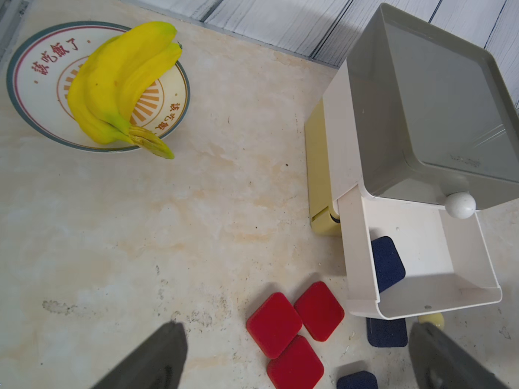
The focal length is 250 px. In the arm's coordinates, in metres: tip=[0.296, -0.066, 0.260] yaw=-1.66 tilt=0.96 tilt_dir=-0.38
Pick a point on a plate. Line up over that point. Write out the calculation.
Plate: at (36, 106)
Going straight down, the gripper lands at: (214, 317)
Offset right in the image ≈ -0.237 m
Offset up in the image ≈ 0.218 m
Image right, in the arm's axes = (cos(yaw), sin(yaw)) = (cos(-1.66), sin(-1.66)) = (-0.089, -0.996)
Image up, in the arm's axes = (-sin(yaw), cos(yaw)) = (0.996, -0.089)
Move = offset right · image right + offset up · image up = -0.237 · (-0.089, -0.996) + 0.218 · (0.996, -0.089) = (0.238, 0.217) m
Goal = tip + move = (0.296, -0.066) + (0.238, 0.217) = (0.534, 0.151) m
Distance to move = √(0.238² + 0.217²) = 0.322 m
Lined up before the move (within 0.02 m)? 0.322 ≥ 0.02, so no
